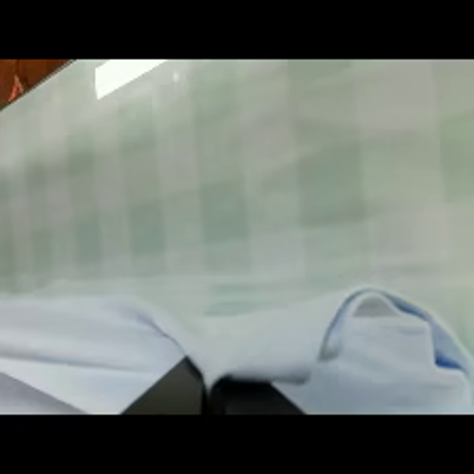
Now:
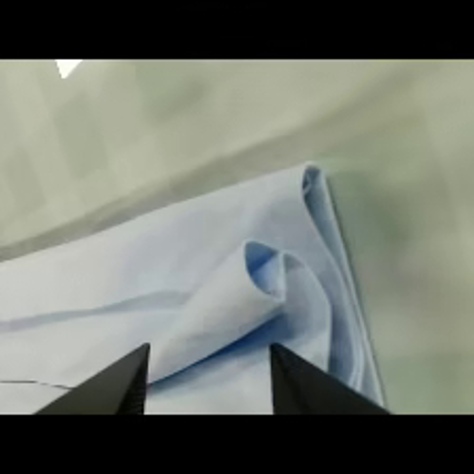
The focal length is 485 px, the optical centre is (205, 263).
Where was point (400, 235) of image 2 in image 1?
out of view
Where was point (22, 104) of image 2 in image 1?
[157, 164]
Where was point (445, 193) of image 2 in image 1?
out of view
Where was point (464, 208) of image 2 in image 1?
out of view
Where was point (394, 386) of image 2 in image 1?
out of view
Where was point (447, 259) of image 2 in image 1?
out of view
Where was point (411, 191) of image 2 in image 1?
out of view
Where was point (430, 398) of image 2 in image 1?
out of view
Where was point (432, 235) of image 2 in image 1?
out of view
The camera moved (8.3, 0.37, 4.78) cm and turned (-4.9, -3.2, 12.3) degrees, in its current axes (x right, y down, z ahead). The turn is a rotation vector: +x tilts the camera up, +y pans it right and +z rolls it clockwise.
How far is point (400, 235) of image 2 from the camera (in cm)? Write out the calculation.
Same point in image 1: out of view, so can't triangulate
Depth by eye ≈ 16.7 cm
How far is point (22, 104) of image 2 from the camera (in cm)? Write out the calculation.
Same point in image 1: (157, 164)
Lens distortion: small
Corrected for the turn = (157, 164) rotated by (4.9, 3.2, -12.3) degrees = (159, 131)
Parallax in x = 159 - 22 = 137 px
Pixels from centre = 159 - 205 = -46 px
Depth = (focal length · move right - pixels from centre · move ahead) / parallax = (485 · 8.3 - (-46) · 4.78) / 137 = (4025.5 - (-219.88)) / 137 = 4245.38 / 137 = 31.0 cm
